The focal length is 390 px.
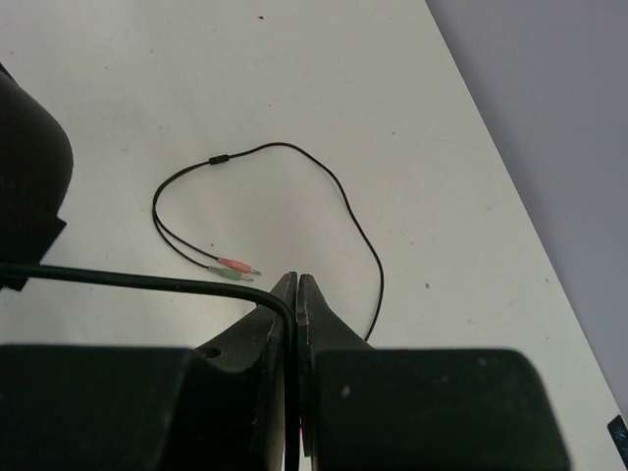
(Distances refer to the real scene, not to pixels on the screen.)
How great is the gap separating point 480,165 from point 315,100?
258 mm

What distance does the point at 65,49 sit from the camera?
1.311ft

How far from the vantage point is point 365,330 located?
433 millimetres

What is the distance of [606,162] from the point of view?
46.1cm

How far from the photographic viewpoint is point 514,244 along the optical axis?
1.762 feet

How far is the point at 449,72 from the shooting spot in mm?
582

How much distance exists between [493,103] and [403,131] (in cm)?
16.3

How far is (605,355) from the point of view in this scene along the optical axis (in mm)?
529

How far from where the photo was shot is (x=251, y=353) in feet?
0.242

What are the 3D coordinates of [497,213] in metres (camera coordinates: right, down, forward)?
(0.260, -0.040, 0.542)

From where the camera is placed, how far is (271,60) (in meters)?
0.480

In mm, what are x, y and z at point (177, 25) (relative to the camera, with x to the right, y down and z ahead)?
(-162, -256, 449)

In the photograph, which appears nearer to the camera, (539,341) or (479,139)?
(539,341)

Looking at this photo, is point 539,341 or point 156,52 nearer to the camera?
point 156,52

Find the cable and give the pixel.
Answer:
(129, 278)

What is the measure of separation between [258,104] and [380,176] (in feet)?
0.571

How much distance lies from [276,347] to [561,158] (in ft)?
1.833

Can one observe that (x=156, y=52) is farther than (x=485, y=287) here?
No
